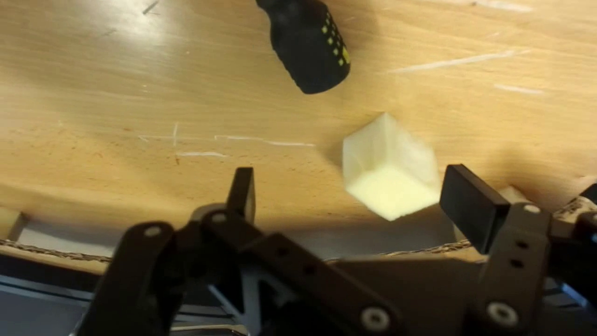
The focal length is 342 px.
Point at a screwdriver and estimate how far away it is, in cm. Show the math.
Position in the image: (310, 47)
Edges: (275, 52), (335, 24)
Size in the image = √((335 - 275)² + (52 - 24)²) = 66 px
Real size ≈ 3.1 cm
Depth = focal length · real size / size in the image = 342 · 3.1 / 66 = 16.1 cm
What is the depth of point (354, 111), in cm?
22.5
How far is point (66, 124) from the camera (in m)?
0.263
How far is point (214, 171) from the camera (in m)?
0.285
